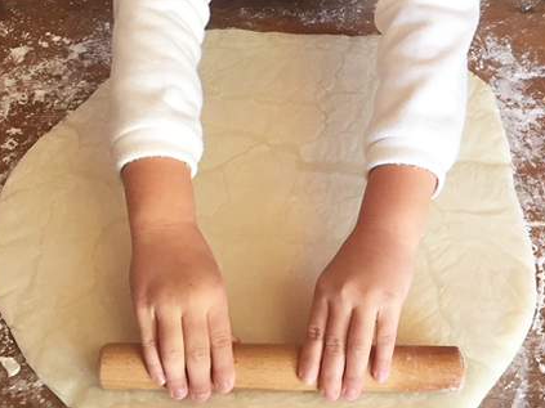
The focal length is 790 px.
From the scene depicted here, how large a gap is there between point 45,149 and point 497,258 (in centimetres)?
49

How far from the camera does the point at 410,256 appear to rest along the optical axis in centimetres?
69

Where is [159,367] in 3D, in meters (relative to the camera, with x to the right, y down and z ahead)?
(-0.09, 0.13, 0.65)

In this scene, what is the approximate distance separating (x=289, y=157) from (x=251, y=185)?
0.06 metres

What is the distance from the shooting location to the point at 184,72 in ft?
2.55

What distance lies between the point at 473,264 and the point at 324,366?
7.7 inches

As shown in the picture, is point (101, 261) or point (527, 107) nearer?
point (101, 261)

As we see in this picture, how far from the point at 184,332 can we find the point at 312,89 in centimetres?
39

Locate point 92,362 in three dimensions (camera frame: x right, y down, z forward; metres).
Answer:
(-0.16, 0.14, 0.70)

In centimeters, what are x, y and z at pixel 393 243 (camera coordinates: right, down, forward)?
(11, 3, 68)

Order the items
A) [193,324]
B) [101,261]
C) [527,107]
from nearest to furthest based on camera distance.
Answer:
[193,324]
[101,261]
[527,107]

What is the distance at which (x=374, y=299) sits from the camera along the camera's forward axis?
0.65 metres

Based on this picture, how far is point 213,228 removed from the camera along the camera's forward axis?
788 millimetres

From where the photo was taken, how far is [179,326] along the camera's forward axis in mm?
645

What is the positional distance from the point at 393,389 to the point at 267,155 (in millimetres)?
309

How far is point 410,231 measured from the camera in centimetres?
70

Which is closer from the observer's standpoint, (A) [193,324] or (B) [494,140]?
(A) [193,324]

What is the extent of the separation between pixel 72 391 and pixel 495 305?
0.38m

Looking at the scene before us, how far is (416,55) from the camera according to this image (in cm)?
77

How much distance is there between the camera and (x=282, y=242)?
2.54 ft

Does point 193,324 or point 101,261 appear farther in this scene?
point 101,261

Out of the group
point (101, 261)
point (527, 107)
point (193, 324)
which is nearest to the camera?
point (193, 324)

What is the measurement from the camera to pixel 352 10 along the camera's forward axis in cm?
105
